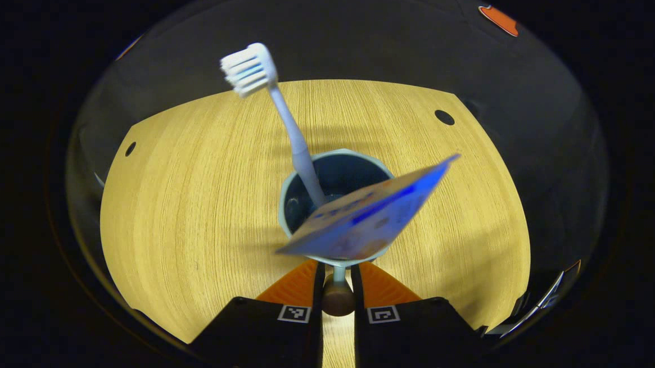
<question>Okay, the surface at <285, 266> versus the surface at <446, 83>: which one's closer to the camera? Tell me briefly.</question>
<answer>Closer: the surface at <285, 266></answer>
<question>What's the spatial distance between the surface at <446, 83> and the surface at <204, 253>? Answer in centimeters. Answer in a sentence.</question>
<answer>It comes to 61.7 cm.</answer>
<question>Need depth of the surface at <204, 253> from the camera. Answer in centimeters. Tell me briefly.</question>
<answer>Estimated at 18.8 cm.</answer>
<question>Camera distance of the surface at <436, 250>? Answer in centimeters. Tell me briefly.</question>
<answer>20.0 cm.</answer>
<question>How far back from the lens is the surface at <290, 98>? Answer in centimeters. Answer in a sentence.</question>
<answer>I'd estimate 31.2 cm.</answer>
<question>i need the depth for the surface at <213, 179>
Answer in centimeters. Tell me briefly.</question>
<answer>23.7 cm, roughly.</answer>
